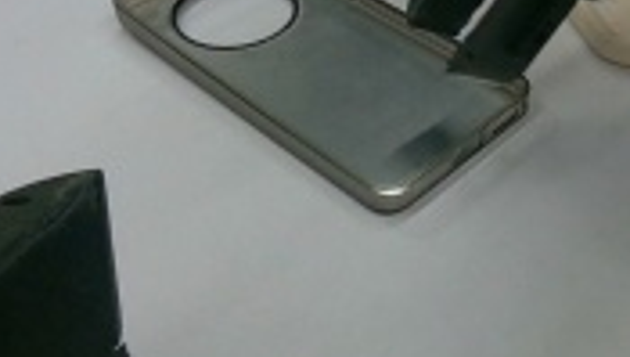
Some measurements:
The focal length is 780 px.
camera range to the surface at <163, 333>: 0.227 m
the surface at <34, 286>/the surface at <325, 178> farther from lens: The surface at <325, 178>
more distant of the surface at <520, 142> / the surface at <153, 333>: The surface at <520, 142>
measured distance the surface at <520, 142> to the surface at <34, 286>: 0.215 m
